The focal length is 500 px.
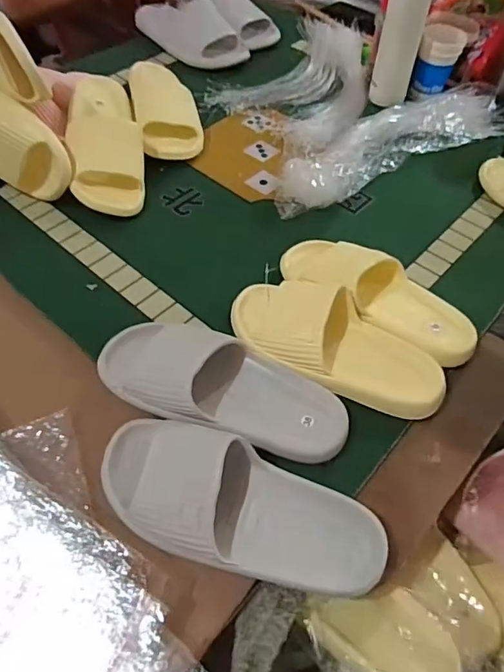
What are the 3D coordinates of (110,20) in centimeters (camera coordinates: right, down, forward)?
(-31.3, -69.6, 109.7)

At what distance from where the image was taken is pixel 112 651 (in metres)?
0.365

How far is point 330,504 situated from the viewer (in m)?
0.447

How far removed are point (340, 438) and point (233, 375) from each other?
12.6 centimetres

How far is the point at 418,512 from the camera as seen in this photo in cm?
46.0

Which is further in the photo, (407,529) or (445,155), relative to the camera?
(445,155)

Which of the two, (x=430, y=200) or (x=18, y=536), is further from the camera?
(x=430, y=200)

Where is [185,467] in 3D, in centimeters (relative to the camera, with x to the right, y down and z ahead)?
(-5.7, 11.3, 42.6)

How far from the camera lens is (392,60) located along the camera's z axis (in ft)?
2.695

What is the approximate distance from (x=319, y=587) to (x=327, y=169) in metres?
0.495

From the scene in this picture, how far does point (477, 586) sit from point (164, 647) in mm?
318

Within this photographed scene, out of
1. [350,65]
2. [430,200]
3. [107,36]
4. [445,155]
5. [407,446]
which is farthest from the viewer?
[107,36]

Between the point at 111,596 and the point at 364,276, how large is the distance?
0.398 m

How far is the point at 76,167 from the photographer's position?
0.659 m

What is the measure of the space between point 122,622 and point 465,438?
36.4 centimetres

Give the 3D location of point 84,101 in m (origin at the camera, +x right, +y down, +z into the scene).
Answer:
(-0.250, -0.348, 0.738)

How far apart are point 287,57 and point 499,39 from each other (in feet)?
1.262

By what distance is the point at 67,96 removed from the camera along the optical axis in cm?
74.8

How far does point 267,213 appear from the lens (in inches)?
27.87

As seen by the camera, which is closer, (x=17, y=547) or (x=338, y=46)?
(x=17, y=547)

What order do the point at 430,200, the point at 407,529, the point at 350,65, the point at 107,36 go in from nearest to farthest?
the point at 407,529, the point at 430,200, the point at 350,65, the point at 107,36

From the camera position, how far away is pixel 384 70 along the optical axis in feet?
2.738

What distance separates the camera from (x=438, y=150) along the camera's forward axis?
81.0 centimetres
